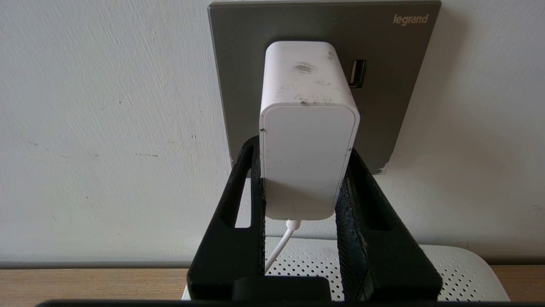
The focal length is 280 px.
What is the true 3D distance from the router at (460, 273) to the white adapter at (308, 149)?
Roughly 18.2 cm in a straight line.
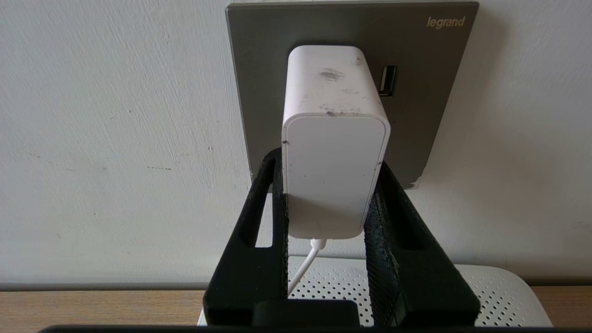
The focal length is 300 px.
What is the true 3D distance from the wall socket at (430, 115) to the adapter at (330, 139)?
Roughly 7.6 cm in a straight line.
